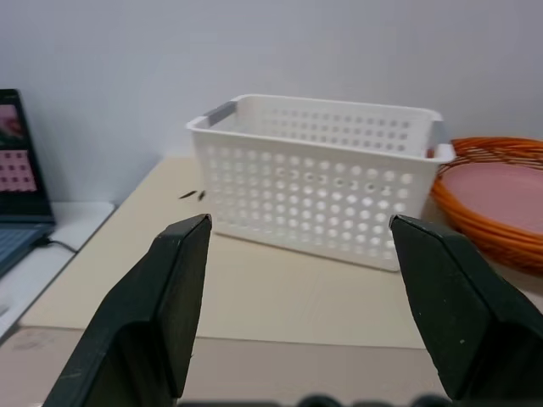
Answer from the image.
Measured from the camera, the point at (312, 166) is 313mm away.
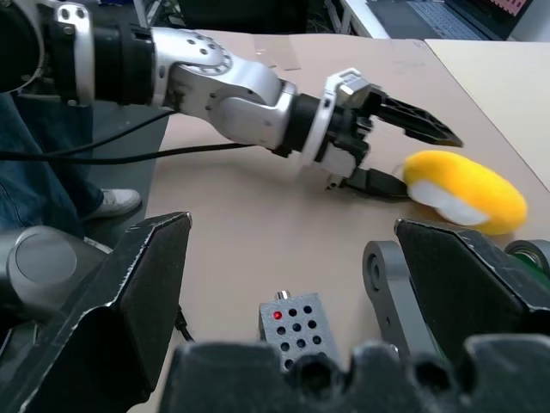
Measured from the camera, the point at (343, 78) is 273mm away.
